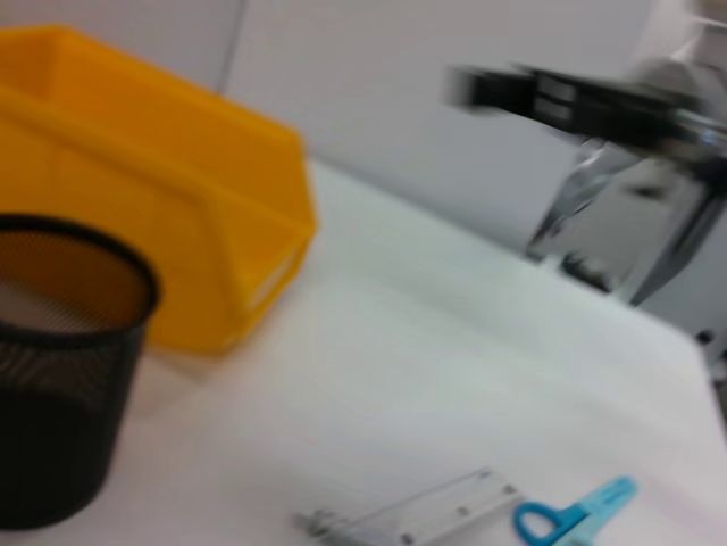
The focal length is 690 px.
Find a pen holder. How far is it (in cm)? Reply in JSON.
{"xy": [57, 364], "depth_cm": 24.4}
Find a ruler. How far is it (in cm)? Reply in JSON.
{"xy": [432, 513], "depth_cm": 37.6}
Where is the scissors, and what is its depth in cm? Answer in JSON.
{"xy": [574, 515], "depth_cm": 41.1}
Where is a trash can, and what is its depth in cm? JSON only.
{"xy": [57, 432], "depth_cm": 26.4}
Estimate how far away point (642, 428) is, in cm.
54.3
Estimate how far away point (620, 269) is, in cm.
225.3
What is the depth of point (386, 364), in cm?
48.8
